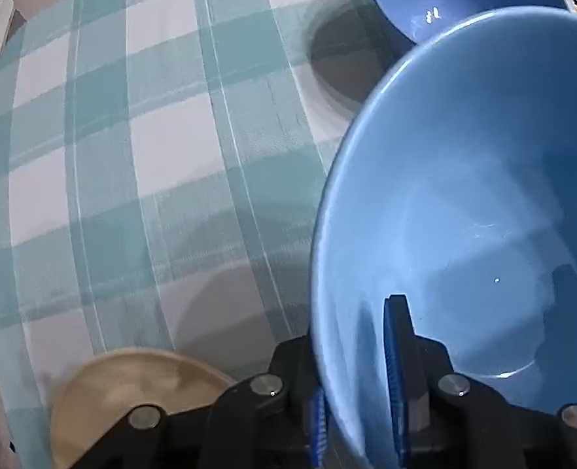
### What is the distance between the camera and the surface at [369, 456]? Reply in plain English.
The camera is separated from the surface at [369, 456] by 85mm.

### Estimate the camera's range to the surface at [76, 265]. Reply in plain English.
The picture puts the surface at [76, 265] at a depth of 304mm.

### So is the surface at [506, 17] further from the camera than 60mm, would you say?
Yes

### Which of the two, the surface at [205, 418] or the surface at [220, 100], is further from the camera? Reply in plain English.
In this photo, of the surface at [205, 418] and the surface at [220, 100], the more distant one is the surface at [220, 100].

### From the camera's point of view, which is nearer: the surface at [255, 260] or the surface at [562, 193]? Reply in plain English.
Of the surface at [255, 260] and the surface at [562, 193], the camera is closer to the surface at [562, 193].

